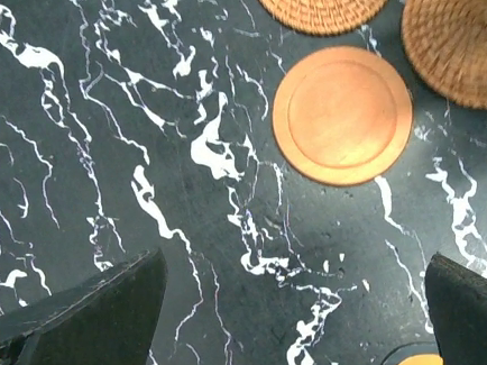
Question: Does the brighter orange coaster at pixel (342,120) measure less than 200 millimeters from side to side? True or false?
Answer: true

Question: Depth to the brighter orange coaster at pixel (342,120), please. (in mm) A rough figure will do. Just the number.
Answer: 285

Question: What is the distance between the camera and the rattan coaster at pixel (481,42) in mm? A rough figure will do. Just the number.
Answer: 280

